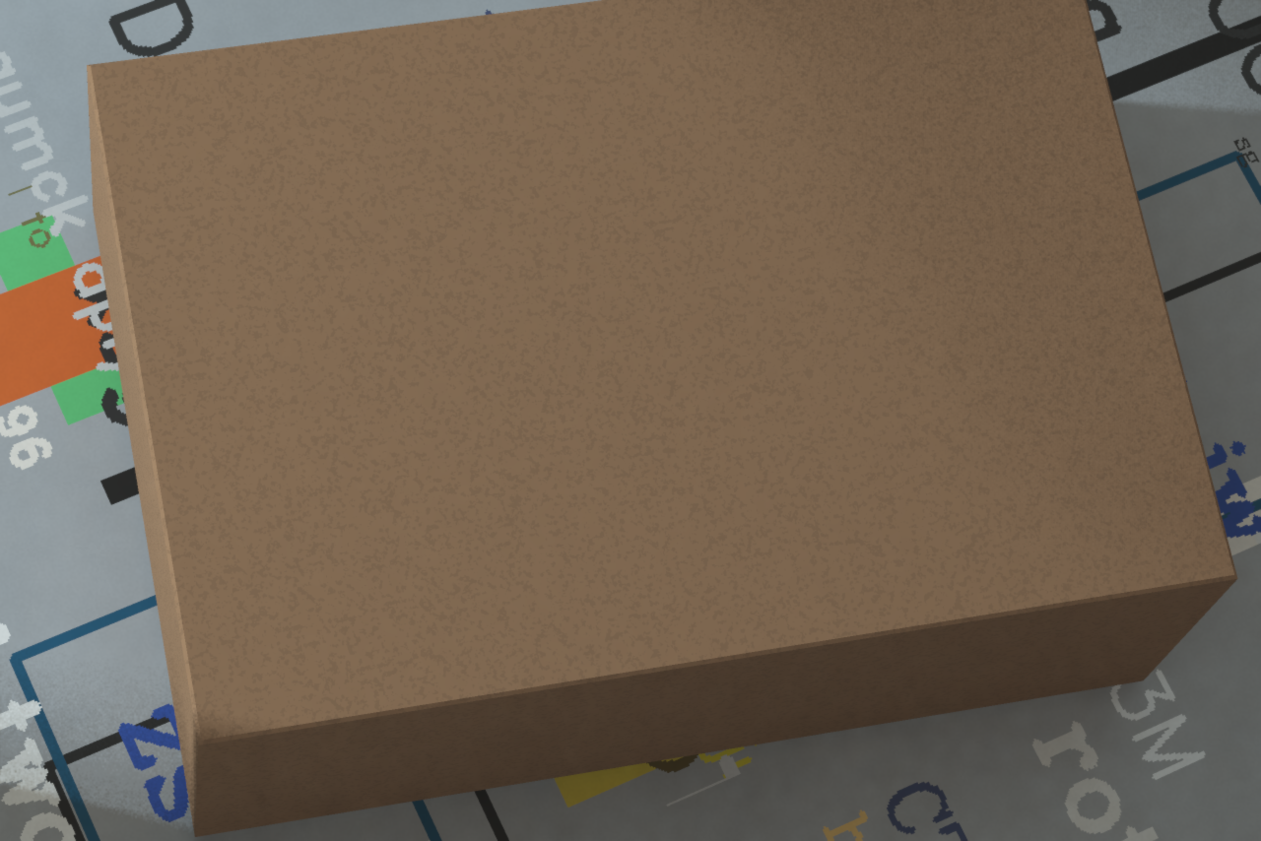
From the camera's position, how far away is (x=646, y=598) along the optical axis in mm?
790

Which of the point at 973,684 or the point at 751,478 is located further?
the point at 973,684

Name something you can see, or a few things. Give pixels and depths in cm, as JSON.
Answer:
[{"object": "box", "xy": [636, 387], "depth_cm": 80.7}]

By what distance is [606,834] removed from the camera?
2.817 feet

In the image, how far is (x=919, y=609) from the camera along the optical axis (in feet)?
2.615

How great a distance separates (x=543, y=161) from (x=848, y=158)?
7.1 centimetres

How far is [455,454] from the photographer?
796 millimetres

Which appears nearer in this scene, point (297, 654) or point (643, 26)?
point (297, 654)

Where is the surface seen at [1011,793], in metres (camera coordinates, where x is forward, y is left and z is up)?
(0.874, -0.092, -0.090)

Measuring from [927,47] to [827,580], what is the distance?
0.438 ft

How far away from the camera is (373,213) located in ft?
2.669

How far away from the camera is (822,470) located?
0.805 metres

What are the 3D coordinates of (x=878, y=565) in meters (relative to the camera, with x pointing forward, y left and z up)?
(0.799, -0.055, -0.032)

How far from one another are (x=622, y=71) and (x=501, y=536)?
0.116m

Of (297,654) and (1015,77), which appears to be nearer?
(297,654)

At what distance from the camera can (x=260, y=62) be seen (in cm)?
82.3

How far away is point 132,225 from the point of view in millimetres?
805
